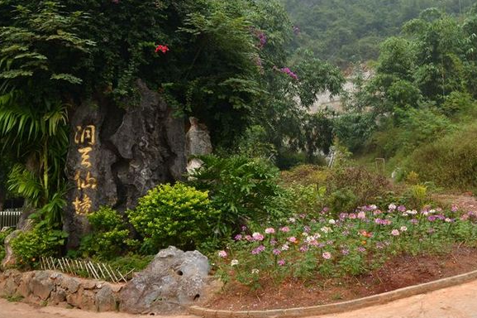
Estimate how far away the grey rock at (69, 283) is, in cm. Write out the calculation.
Edges: (60, 283), (79, 283)
Real size ~ 23.7 cm
Apparent size = 79 - 60 = 19 px
Focal length ~ 520 px
Depth = focal length * real size / apparent size = 520 * 23.7 / 19 = 648.6 cm
